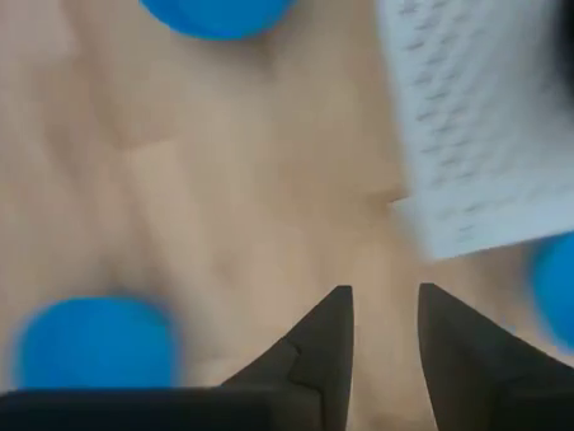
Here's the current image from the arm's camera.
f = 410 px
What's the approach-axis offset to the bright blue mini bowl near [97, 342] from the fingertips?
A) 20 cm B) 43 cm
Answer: A) 20 cm
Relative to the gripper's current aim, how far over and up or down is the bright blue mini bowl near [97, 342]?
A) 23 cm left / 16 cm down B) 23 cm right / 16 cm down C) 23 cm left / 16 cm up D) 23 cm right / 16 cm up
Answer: A) 23 cm left / 16 cm down
